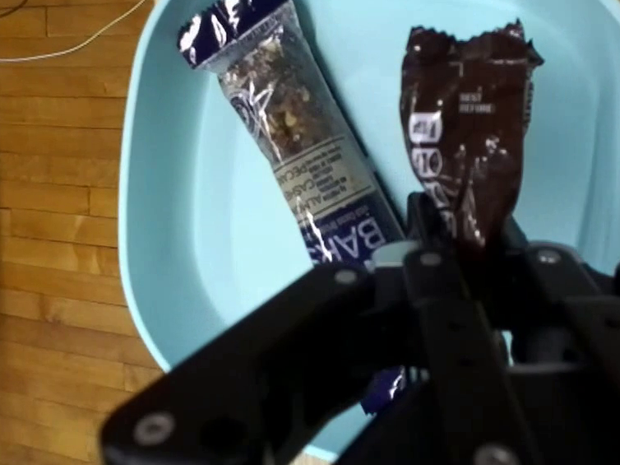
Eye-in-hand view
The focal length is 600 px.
From the image, the width of the brown-wrapped bar at (474, 118) is estimated at 28 mm.
The estimate for the length of the brown-wrapped bar at (474, 118) is 44 mm.
The nut bar at (288, 109) lies at a distance from the light-blue dish at (580, 208) of about 110 mm.
